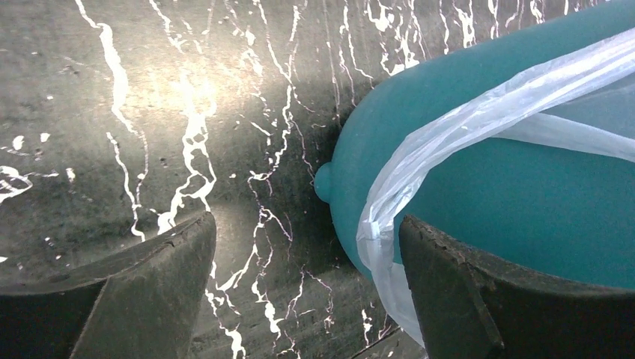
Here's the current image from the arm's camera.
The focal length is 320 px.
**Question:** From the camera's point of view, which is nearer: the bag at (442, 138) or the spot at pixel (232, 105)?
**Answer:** the bag at (442, 138)

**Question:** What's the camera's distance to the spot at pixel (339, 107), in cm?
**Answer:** about 28.3 cm

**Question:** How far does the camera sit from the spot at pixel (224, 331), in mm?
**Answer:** about 249 mm

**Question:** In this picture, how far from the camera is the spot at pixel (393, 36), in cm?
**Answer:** about 30.7 cm

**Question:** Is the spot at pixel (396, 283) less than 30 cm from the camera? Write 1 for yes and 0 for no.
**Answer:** 1

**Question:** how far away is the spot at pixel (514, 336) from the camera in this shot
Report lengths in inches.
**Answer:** about 2.6 in

